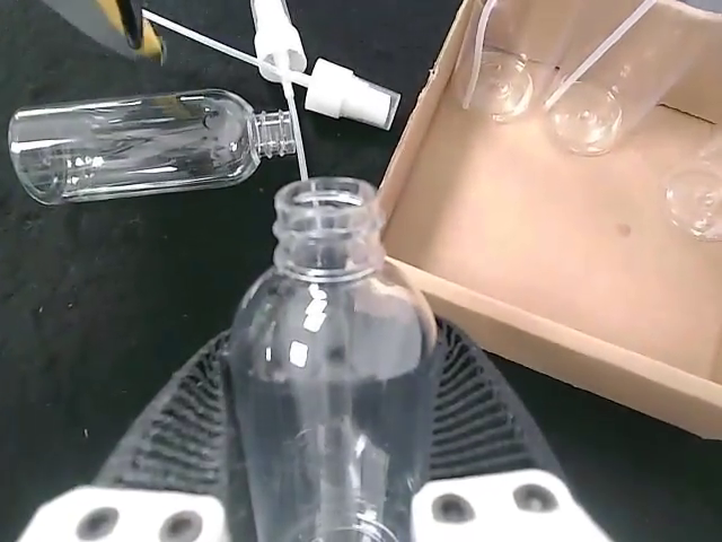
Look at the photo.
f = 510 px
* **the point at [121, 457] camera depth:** 0.085 m.
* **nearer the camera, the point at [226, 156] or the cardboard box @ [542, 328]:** The cardboard box @ [542, 328].
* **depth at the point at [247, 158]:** 0.219 m.
